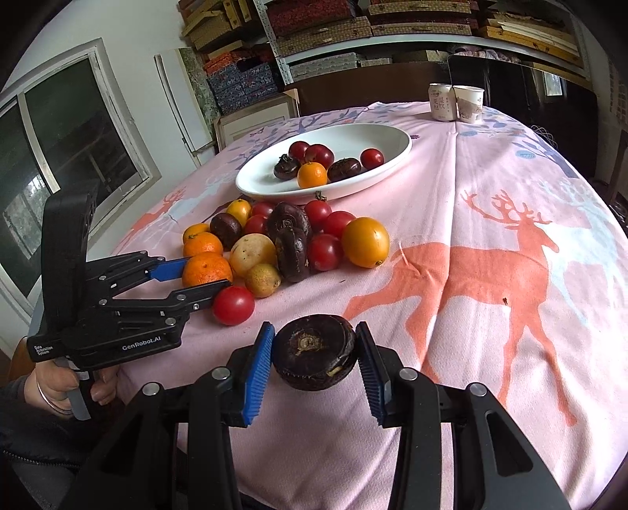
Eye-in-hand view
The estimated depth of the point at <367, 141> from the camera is 14 inches.
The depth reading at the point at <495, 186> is 8 inches.
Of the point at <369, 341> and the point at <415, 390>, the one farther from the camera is the point at <369, 341>.
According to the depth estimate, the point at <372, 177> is 9 inches from the camera.
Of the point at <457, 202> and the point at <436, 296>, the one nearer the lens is the point at <436, 296>.
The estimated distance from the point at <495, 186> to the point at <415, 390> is 10 inches.
